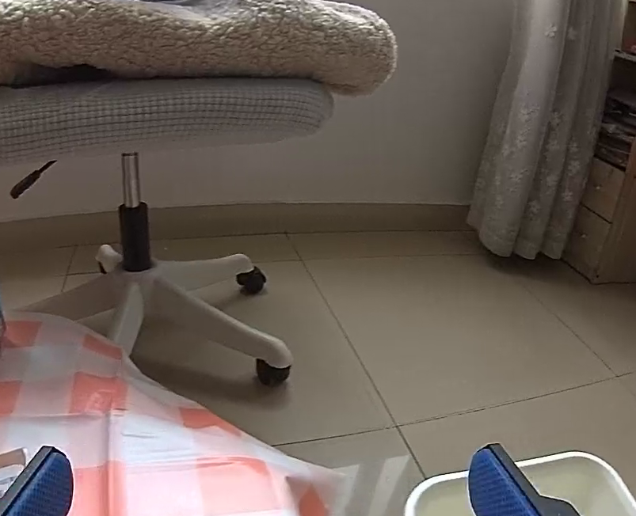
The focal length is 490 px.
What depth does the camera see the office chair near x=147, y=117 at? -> That's 45.1 centimeters.
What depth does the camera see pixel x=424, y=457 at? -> That's 70.8 centimeters.
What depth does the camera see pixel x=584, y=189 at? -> That's 130.4 centimeters.
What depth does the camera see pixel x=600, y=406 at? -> That's 85.2 centimeters.
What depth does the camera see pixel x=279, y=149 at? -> That's 129.8 centimeters.
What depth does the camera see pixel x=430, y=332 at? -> That's 102.0 centimeters.
